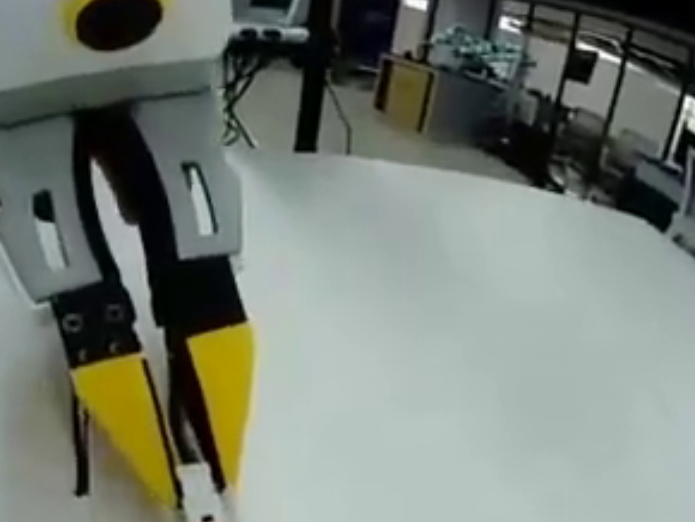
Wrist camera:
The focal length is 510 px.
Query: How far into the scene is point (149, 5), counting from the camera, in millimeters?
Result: ~113 mm
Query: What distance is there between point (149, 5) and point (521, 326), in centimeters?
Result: ~32.6 cm
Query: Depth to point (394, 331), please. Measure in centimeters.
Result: ~30.9 cm
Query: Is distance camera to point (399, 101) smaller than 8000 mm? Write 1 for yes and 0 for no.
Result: 1
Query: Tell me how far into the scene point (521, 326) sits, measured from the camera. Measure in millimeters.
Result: ~363 mm
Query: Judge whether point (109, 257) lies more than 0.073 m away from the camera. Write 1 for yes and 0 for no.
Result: 1
